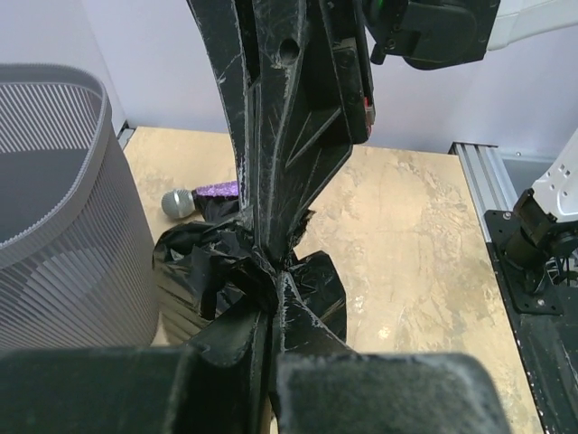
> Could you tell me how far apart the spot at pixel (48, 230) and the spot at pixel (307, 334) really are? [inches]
Straight line: 9.2 in.
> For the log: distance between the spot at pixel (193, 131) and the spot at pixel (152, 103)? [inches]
roughly 4.2 in
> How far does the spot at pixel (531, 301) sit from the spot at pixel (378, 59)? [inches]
Around 19.1 in, point to point.
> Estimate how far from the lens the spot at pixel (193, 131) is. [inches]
I'd say 30.2 in.
